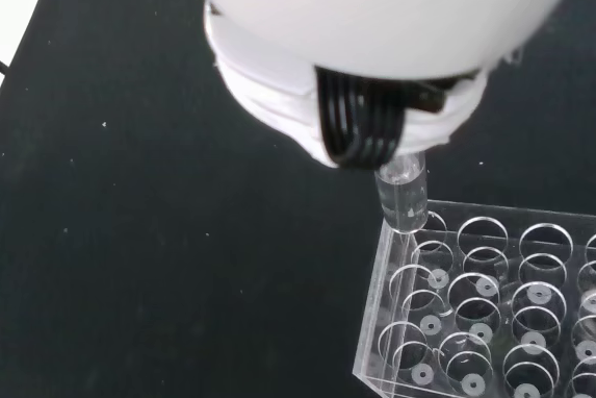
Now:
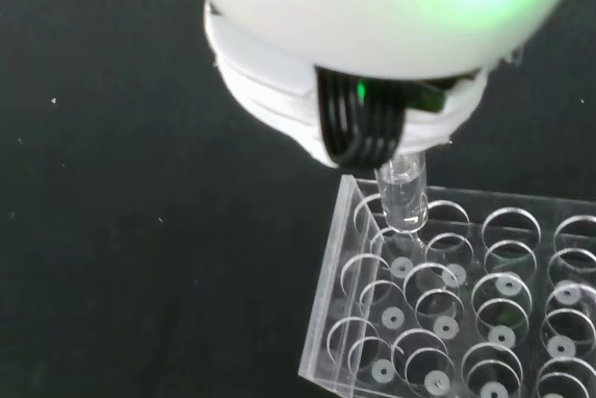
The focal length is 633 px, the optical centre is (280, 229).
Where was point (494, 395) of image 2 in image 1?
[527, 395]
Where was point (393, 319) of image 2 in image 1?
[430, 326]
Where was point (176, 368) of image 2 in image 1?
[226, 371]
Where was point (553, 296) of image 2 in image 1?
[582, 304]
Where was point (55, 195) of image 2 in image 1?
[107, 210]
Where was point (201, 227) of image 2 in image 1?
[246, 240]
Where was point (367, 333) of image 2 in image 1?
[408, 339]
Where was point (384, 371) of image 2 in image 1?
[423, 374]
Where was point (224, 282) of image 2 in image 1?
[269, 292]
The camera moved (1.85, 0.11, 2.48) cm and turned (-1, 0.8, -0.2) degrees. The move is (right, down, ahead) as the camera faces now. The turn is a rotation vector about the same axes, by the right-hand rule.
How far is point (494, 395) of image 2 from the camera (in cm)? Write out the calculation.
Same point in image 1: (527, 395)
Lens distortion: small
With the camera's turn undone = (527, 395) rotated by (1, -0.8, 0.2) degrees = (515, 383)
Parallax in x = 515 - 494 = 21 px
Pixels from centre = 515 - 280 = 235 px
Depth = (focal length * move right - pixels from centre * move ahead) / parallax = (633 * 1.85 - 235 * 2.48) / 21 = (1171.05 - 582.8) / 21 = 588.25 / 21 = 28.0 cm
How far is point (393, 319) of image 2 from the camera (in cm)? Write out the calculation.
Same point in image 1: (430, 326)
Lens distortion: small
With the camera's turn undone = (430, 326) rotated by (1, -0.8, 0.2) degrees = (420, 315)
Parallax in x = 420 - 393 = 27 px
Pixels from centre = 420 - 280 = 140 px
Depth = (focal length * move right - pixels from centre * move ahead) / parallax = (633 * 1.85 - 140 * 2.48) / 27 = (1171.05 - 347.2) / 27 = 823.85 / 27 = 30.5 cm
